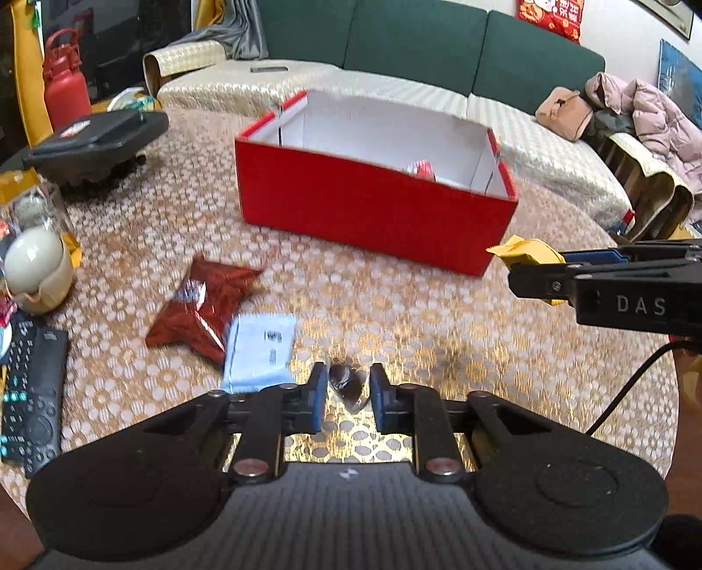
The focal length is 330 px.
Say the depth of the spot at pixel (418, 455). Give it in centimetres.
From the viewpoint of this photo, the spot at pixel (418, 455) is 6.5cm away.

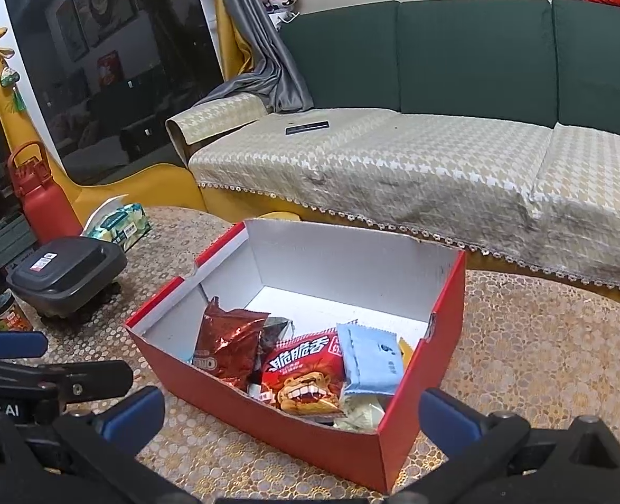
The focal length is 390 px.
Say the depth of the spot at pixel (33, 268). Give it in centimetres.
From the viewpoint of this photo, the spot at pixel (33, 268) is 55.5cm away.

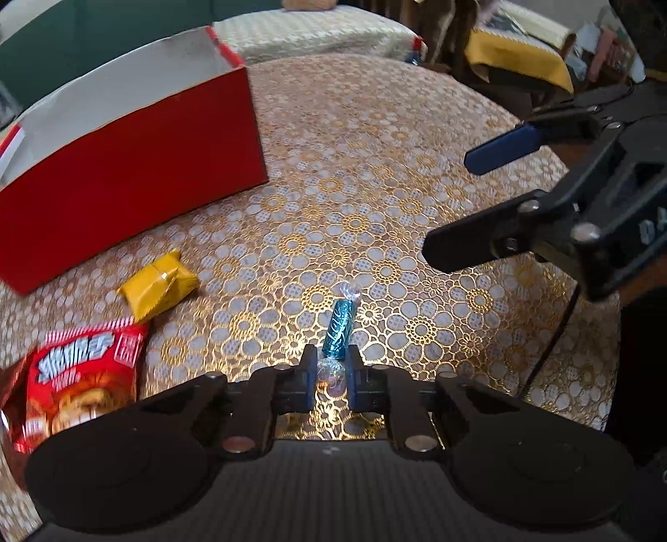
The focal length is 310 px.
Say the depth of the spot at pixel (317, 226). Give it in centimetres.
From the viewpoint of this photo, the spot at pixel (317, 226) is 22.4cm away.

